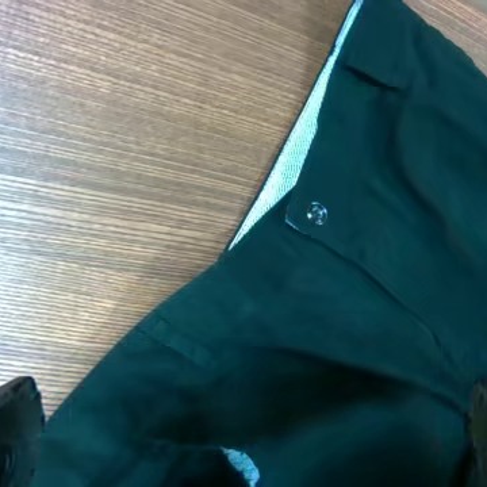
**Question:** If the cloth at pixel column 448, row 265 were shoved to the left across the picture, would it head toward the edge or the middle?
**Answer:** The middle

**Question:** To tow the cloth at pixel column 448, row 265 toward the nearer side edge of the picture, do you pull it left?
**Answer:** No

